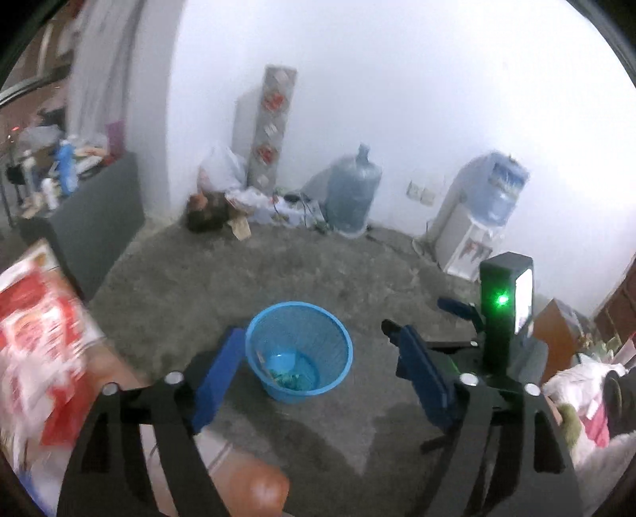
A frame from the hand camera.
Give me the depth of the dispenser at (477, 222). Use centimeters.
106.9 centimeters
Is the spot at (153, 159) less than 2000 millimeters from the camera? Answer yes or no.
yes
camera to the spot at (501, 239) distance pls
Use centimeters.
107.3 centimeters
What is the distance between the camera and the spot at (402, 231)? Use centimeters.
147.7 centimeters
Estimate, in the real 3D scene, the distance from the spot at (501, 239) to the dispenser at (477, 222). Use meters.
0.200 meters
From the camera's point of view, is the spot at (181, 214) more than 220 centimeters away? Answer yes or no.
no
